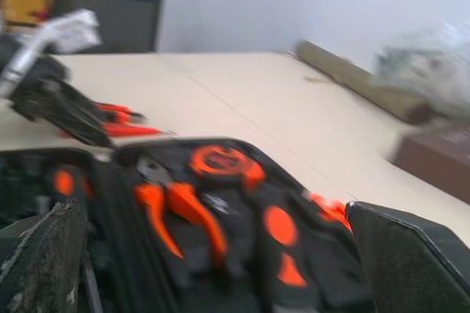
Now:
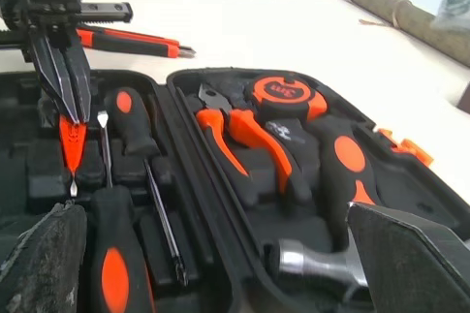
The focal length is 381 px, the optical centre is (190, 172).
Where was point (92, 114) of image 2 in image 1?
[31, 198]
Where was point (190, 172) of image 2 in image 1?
[124, 257]
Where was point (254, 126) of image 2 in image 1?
[191, 200]
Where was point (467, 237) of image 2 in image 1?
hidden
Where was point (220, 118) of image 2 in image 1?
[159, 194]
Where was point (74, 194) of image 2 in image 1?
hidden
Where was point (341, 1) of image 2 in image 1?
[290, 59]
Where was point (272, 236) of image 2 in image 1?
out of view
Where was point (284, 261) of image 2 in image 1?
out of view
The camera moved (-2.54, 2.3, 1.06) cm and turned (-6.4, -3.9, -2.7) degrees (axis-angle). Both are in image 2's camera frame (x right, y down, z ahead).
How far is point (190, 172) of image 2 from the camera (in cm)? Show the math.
Match in image 1: (124, 257)
Lens distortion: small
Without the rotation = (124, 257) rotated by (6.4, 3.9, 2.7) degrees = (149, 210)
Parallax in x = 149 - 190 = -41 px
Pixels from centre = 149 - 190 = -41 px
Depth = (focal length · move right - pixels from centre · move ahead) / parallax = (381 · (-2.54) - (-41) · 1.06) / (-41) = (-967.74 - (-43.46)) / (-41) = -924.28 / (-41) = 22.5 cm
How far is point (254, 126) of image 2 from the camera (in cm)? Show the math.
Match in image 1: (191, 200)
Lens distortion: small
Without the rotation = (191, 200) rotated by (6.4, 3.9, 2.7) degrees = (217, 158)
Parallax in x = 217 - 254 = -37 px
Pixels from centre = 217 - 190 = 27 px
Depth = (focal length · move right - pixels from centre · move ahead) / parallax = (381 · (-2.54) - 27 · 1.06) / (-37) = (-967.74 - 28.62) / (-37) = -996.36 / (-37) = 26.9 cm
